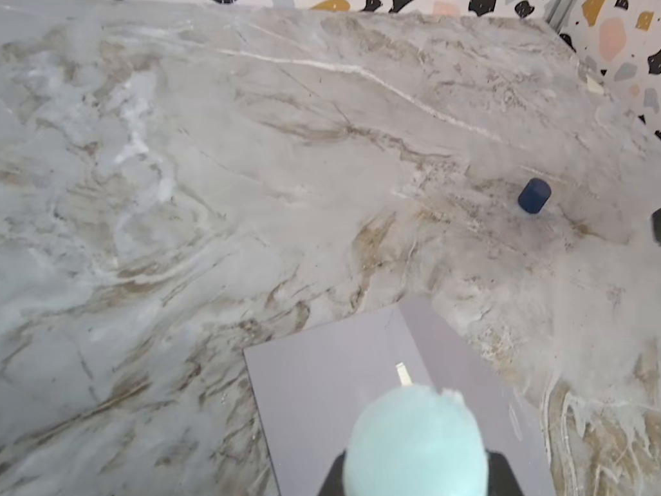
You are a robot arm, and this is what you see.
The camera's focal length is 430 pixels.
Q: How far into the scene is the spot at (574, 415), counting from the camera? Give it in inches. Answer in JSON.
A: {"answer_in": 11.5}
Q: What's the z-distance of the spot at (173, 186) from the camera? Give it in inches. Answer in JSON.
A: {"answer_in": 14.1}
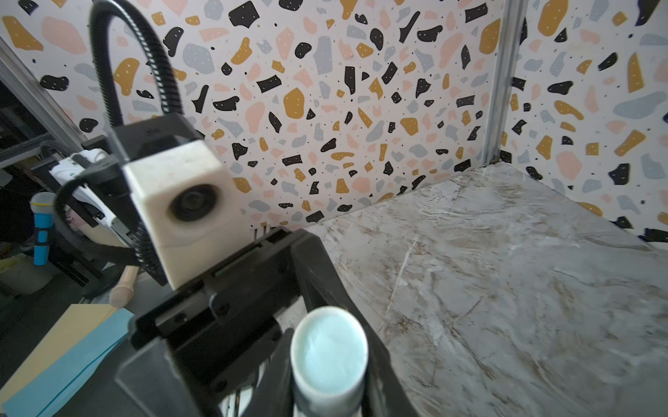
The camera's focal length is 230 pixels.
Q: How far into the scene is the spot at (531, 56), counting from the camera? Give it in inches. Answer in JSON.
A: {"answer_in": 21.5}
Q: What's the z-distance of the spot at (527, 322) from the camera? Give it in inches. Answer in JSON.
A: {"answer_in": 14.7}
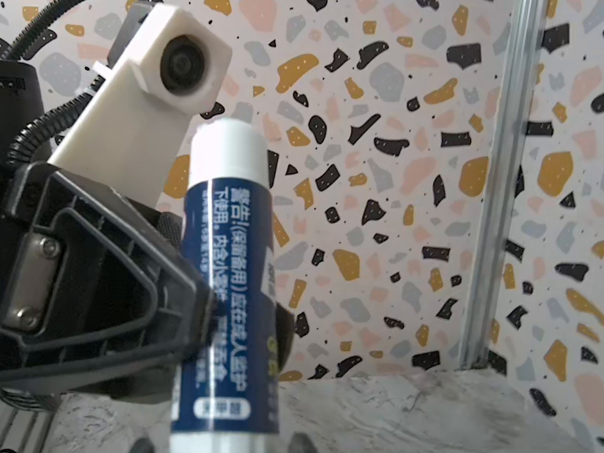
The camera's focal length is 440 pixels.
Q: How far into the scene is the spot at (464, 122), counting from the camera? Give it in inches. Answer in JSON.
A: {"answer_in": 30.9}
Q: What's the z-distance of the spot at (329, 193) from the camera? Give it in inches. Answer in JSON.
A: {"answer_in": 29.6}
